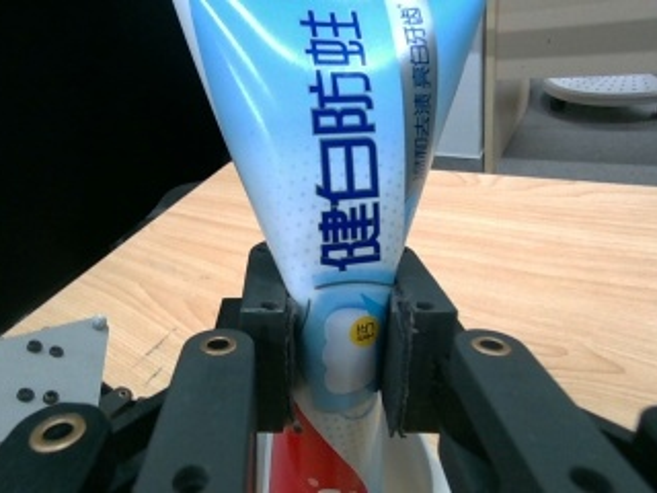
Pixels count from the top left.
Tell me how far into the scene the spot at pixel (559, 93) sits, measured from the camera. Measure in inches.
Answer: About 66.3 in.
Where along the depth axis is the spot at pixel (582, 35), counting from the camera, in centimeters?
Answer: About 117.2 cm.
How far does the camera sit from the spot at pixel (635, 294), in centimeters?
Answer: About 27.7 cm.
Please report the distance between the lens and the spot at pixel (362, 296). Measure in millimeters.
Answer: About 82 mm.
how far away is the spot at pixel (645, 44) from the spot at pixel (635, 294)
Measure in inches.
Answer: About 45.0 in.
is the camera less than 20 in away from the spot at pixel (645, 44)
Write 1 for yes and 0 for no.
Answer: 0
